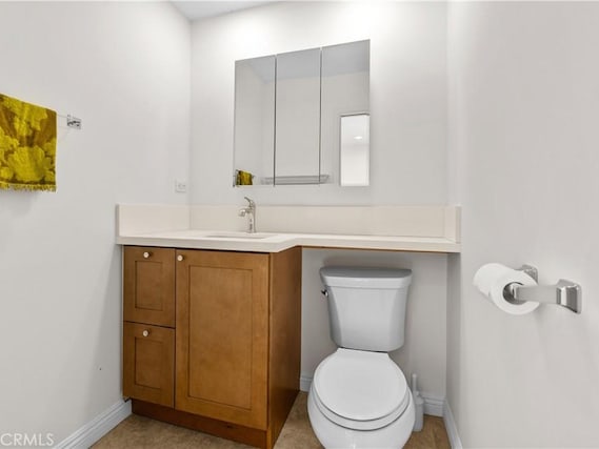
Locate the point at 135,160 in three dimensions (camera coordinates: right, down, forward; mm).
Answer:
(-907, -354, 1750)

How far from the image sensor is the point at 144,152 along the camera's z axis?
5.99 feet

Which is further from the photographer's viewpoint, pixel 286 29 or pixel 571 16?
pixel 286 29

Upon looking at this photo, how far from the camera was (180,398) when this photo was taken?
5.08 feet

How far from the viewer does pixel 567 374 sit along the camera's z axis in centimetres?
58

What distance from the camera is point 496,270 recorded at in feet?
2.39

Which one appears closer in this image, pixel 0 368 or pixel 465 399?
pixel 0 368

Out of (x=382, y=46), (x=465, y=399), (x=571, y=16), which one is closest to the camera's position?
(x=571, y=16)

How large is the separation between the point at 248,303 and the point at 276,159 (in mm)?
999

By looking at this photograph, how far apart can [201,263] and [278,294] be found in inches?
15.4

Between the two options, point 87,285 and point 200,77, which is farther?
point 200,77

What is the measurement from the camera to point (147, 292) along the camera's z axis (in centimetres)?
162

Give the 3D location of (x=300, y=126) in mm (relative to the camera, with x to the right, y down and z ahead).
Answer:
(3, -610, 2023)

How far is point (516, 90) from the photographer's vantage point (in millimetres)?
836

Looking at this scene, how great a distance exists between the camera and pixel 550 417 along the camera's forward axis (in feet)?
2.11

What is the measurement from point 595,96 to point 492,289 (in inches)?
14.4

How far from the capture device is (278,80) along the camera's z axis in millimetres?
2060

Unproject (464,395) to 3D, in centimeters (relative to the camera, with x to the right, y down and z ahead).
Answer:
(68, 71, 136)

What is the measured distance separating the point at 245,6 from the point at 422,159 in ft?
4.99

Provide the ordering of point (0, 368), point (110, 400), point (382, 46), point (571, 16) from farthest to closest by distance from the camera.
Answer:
point (382, 46) → point (110, 400) → point (0, 368) → point (571, 16)

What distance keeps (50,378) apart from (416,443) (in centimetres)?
166

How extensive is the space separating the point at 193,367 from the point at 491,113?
5.22ft

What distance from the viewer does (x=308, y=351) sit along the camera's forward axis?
2.00 meters
